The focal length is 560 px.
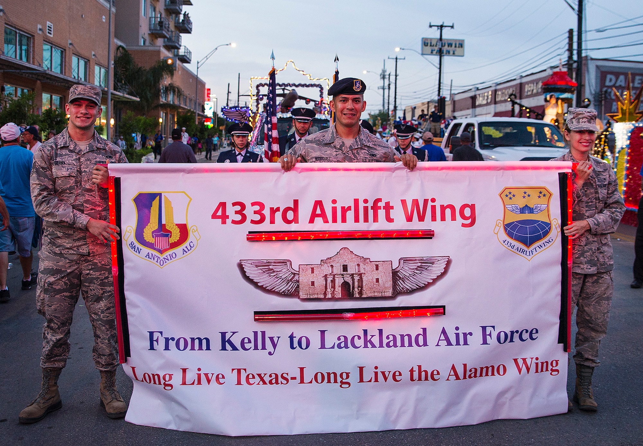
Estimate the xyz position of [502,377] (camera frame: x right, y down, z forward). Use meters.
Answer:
(1.19, 1.02, 3.68)

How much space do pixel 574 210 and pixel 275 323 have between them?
7.50 ft

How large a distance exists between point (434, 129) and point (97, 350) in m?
20.2

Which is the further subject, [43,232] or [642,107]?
[642,107]

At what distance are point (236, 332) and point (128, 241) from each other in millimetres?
951

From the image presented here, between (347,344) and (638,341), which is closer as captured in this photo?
(347,344)

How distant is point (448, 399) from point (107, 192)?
2.72 meters

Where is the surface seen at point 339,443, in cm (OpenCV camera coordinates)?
(11, 134, 341)

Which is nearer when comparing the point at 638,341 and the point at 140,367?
the point at 140,367

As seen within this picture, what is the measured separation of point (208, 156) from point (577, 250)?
46527 millimetres

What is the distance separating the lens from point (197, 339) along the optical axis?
3635mm

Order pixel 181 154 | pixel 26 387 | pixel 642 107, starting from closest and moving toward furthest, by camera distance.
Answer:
1. pixel 26 387
2. pixel 181 154
3. pixel 642 107

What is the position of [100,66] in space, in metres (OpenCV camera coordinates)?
(-13.45, -9.55, 33.97)

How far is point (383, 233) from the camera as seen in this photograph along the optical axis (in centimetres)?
369

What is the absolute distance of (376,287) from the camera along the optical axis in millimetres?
3662

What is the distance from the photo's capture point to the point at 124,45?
45.5 m

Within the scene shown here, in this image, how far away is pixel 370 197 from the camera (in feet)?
12.3

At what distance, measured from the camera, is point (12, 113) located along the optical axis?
44.1ft

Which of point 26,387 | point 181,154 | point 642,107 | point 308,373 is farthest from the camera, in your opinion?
point 642,107

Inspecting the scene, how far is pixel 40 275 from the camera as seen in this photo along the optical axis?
150 inches

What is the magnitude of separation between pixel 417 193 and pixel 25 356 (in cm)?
372

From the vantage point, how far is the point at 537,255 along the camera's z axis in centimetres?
381

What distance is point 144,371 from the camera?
3.65m
